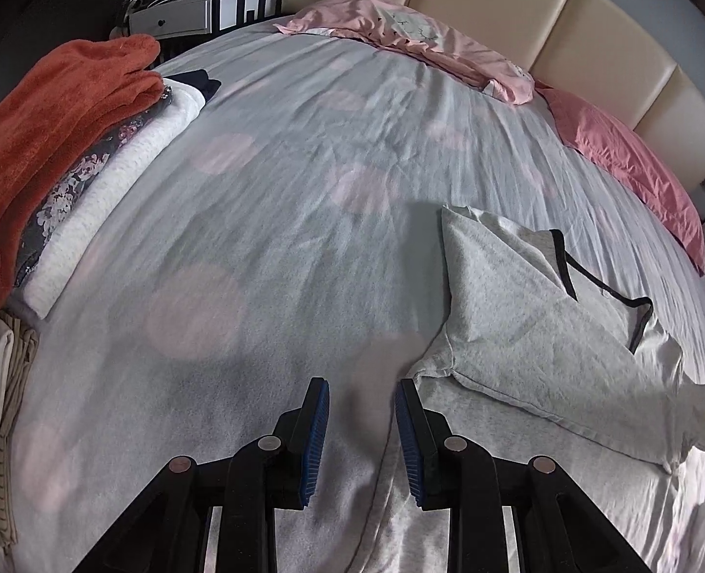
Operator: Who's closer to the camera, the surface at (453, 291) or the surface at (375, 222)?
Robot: surface at (453, 291)
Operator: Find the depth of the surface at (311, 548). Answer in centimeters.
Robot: 11.9
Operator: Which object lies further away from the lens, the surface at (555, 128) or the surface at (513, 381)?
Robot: surface at (555, 128)
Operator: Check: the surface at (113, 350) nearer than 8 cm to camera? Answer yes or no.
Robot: No.
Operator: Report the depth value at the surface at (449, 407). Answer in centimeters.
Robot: 16.8
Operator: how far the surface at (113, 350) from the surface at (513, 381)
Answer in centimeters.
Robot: 27.8
